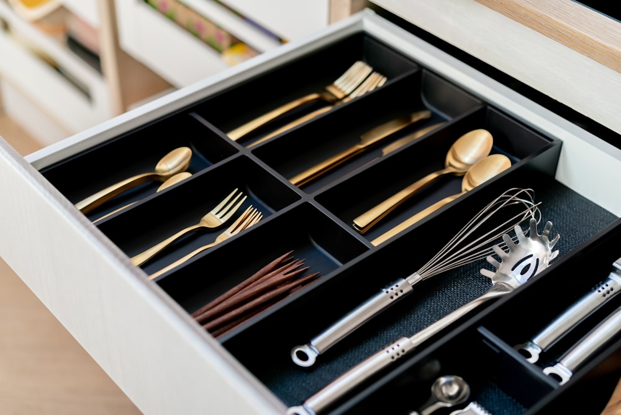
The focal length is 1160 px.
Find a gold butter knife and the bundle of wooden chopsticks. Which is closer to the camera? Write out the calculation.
Gold butter knife: pixel (359, 147), depth ≈ 116.7 cm
Bundle of wooden chopsticks: pixel (254, 294), depth ≈ 99.9 cm
Depths: 99.9 < 116.7
Closer: bundle of wooden chopsticks
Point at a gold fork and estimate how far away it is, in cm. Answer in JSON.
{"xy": [322, 95], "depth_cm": 123.3}
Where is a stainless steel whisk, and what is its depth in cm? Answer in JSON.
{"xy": [435, 266], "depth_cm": 104.6}
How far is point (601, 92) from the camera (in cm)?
107.4
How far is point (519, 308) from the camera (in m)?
0.976
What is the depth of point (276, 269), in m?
1.040
